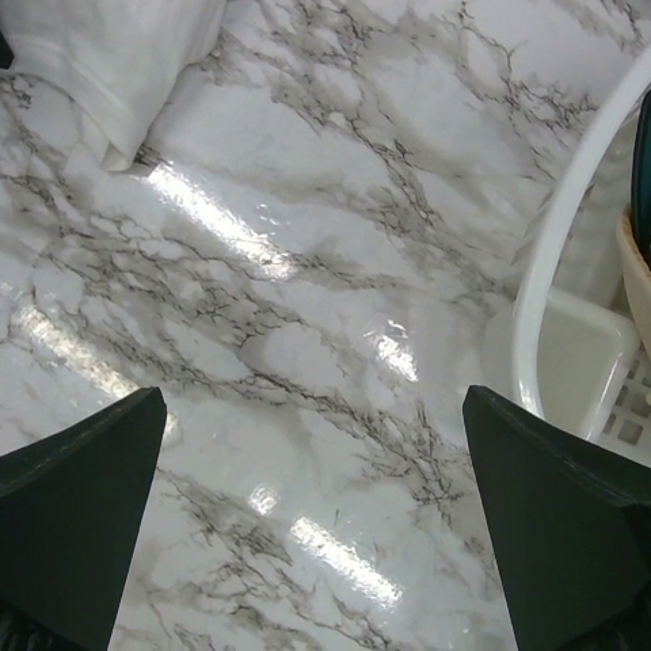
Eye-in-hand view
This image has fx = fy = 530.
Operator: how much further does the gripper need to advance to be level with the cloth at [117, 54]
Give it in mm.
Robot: 287 mm
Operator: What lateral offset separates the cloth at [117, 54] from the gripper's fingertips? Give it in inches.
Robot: left 5.4 in
